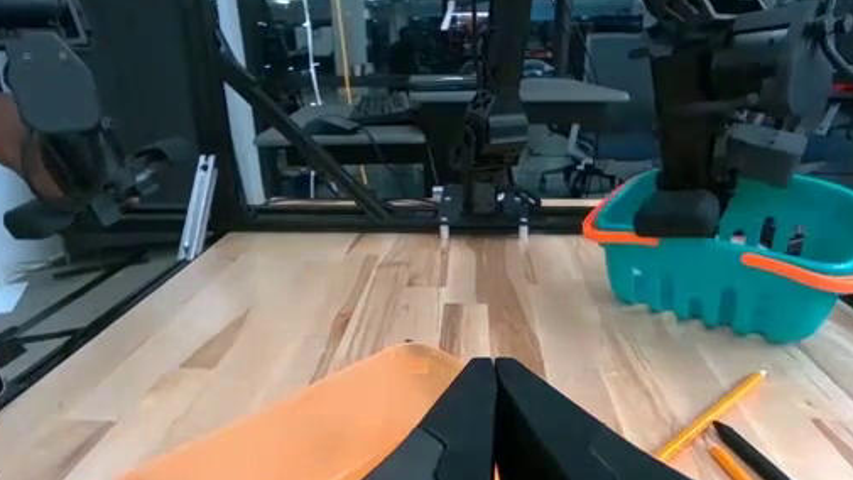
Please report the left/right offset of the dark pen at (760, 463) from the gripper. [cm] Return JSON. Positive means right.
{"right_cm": 18.3}

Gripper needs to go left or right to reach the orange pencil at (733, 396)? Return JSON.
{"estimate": "right"}

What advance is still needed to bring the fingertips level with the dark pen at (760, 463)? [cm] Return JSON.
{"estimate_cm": 17.7}

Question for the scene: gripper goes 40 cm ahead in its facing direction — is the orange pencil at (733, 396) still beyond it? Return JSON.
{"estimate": false}

